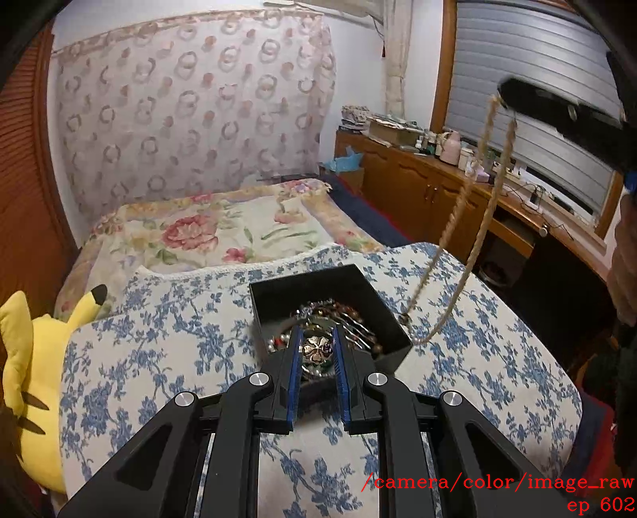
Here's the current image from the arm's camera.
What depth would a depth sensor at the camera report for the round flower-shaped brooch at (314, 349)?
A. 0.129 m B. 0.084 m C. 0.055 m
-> A
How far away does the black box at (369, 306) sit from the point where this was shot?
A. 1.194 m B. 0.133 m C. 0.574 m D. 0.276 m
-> D
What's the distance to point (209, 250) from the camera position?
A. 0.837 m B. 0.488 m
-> A
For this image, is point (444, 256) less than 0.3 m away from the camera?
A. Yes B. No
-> B
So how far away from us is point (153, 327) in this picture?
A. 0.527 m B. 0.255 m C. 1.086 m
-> B
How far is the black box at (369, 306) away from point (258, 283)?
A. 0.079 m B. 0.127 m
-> B
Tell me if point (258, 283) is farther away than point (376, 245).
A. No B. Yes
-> A
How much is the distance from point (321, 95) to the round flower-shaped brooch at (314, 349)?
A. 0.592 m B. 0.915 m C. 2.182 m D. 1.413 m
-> C
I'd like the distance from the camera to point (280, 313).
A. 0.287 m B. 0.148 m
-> A
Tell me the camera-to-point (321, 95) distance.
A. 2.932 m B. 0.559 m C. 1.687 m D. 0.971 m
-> C
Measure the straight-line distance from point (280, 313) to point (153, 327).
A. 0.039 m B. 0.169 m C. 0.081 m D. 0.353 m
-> B
